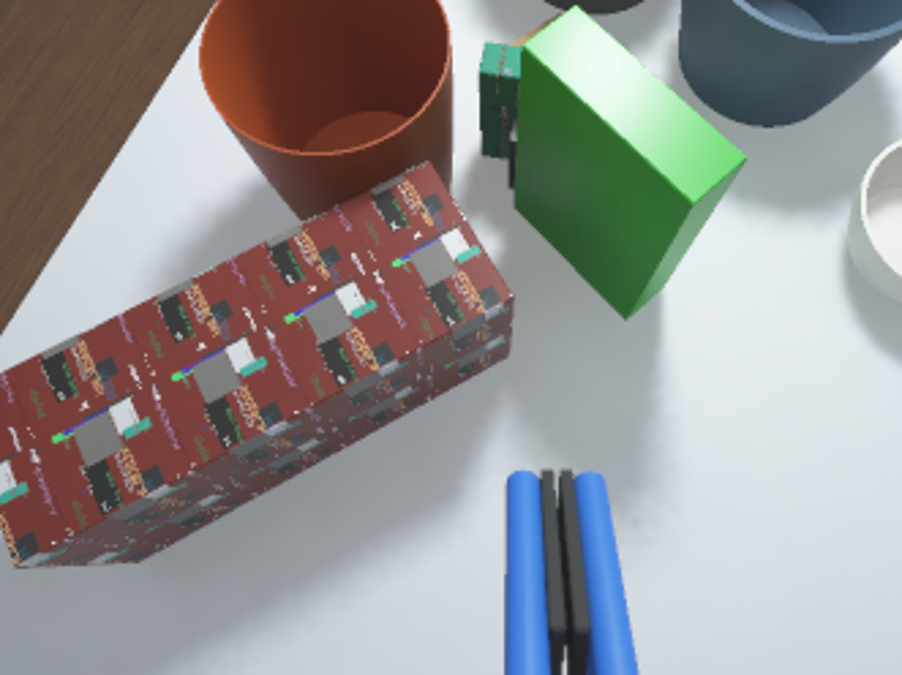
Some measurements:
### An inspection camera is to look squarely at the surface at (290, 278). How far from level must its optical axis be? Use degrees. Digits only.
90

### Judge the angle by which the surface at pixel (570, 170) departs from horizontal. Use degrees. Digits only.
90

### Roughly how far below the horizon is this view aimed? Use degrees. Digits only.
73

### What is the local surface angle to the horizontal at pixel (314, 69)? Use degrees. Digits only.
86

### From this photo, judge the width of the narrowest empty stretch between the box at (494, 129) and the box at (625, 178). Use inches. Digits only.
1

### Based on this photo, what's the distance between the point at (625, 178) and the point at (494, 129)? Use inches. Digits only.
6

